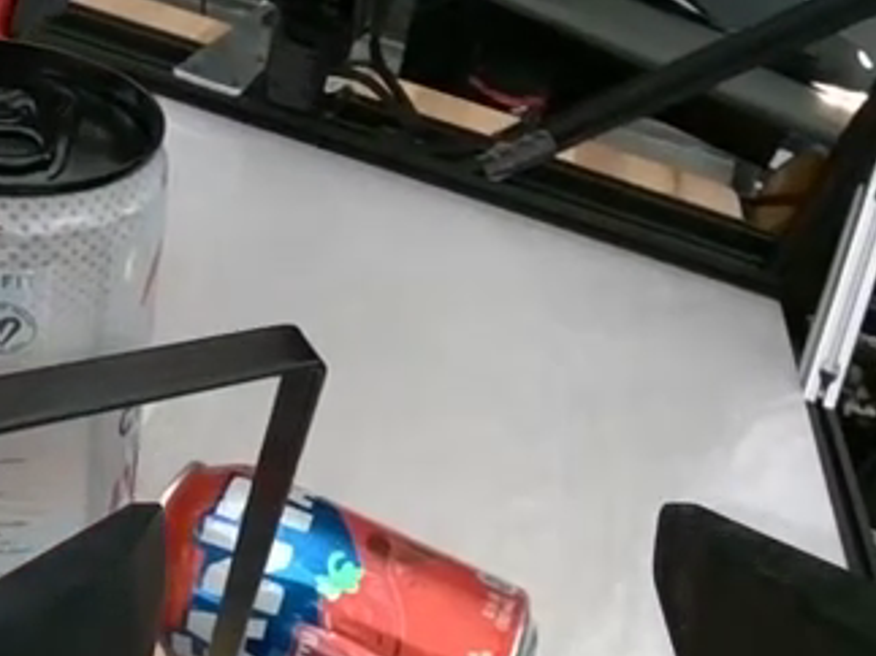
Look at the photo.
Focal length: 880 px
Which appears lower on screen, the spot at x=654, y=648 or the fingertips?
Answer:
the spot at x=654, y=648
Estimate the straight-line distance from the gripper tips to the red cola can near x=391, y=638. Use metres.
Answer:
about 0.152 metres
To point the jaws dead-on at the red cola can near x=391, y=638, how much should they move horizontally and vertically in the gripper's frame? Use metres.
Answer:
right: 0.009 metres; down: 0.099 metres
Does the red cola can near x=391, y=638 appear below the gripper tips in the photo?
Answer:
yes
